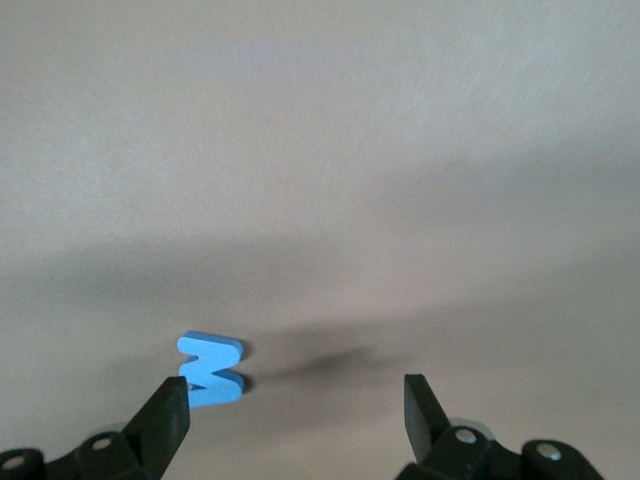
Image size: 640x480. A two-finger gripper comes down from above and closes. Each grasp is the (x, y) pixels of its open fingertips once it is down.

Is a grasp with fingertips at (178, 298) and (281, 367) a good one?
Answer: No

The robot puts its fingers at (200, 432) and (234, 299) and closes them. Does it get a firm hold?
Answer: Yes

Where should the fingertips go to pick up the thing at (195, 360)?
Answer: [[158, 334], [264, 394]]

